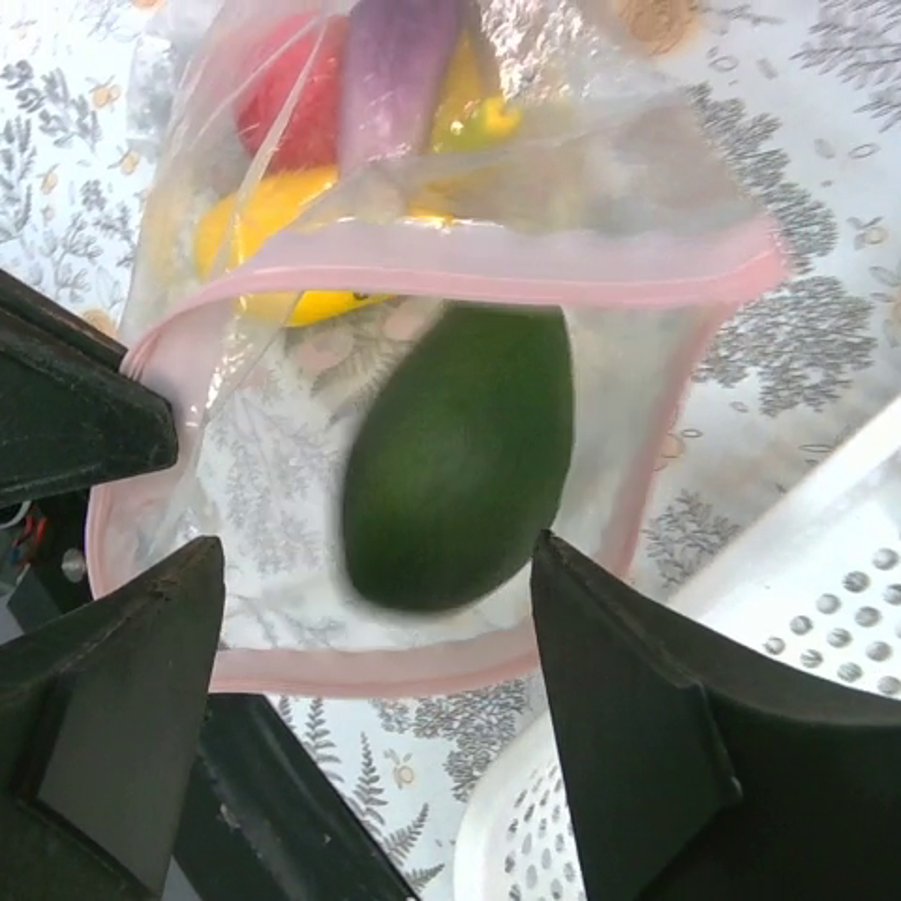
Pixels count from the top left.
Which way the purple eggplant near x=402, y=42 moves to reach the white basket near x=853, y=582, left or right in the image: right.
from the camera's view, the red round fruit near x=310, y=136 is, relative to the white basket near x=853, y=582, on the left.
In this shot, the vertical image direction of the white basket near x=853, y=582 with respect to the red round fruit near x=310, y=136 is down.
Looking at the image, the white basket near x=853, y=582 is positioned relative to the purple eggplant near x=402, y=42 in this vertical direction: down.
